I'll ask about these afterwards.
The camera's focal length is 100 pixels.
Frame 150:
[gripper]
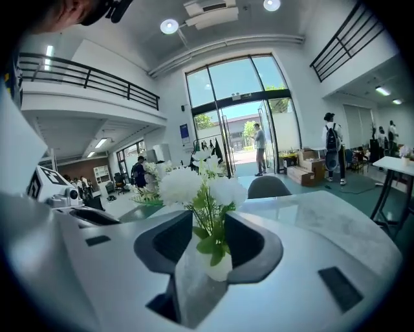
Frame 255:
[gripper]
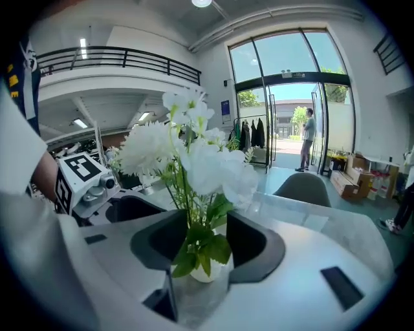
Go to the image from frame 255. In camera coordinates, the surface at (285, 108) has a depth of 220 cm.
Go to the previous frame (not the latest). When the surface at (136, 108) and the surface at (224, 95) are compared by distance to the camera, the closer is the surface at (136, 108).
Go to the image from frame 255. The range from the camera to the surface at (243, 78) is 245 cm.
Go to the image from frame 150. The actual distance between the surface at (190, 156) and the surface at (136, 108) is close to 228 cm.
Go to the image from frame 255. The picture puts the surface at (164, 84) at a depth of 205 cm.
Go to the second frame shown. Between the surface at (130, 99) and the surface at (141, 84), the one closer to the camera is the surface at (141, 84).
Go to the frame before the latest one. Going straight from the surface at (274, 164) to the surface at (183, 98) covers 398 cm.
